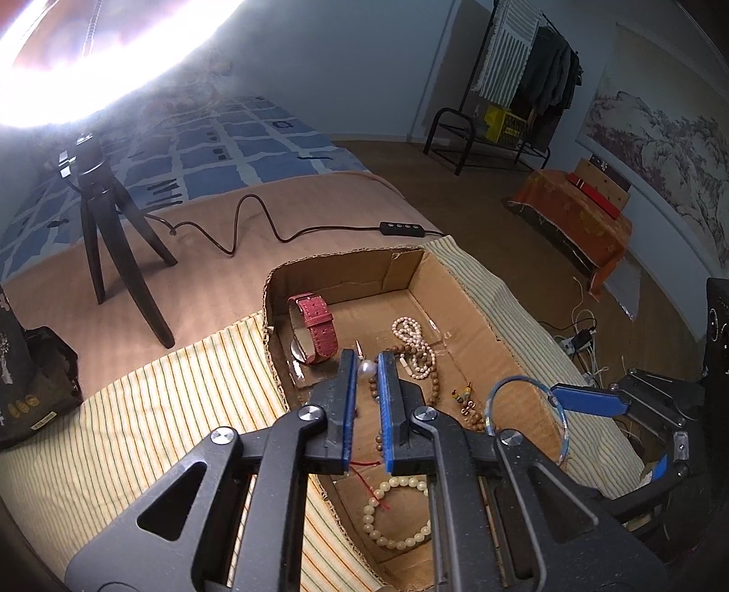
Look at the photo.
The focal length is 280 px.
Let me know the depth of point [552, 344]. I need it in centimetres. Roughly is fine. 33 centimetres
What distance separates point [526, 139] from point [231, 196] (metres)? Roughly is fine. 2.36 metres
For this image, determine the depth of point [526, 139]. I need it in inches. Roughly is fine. 71 inches
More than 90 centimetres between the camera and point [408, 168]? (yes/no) Yes
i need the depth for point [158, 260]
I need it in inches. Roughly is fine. 11 inches
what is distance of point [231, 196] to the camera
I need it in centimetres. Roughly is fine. 39 centimetres
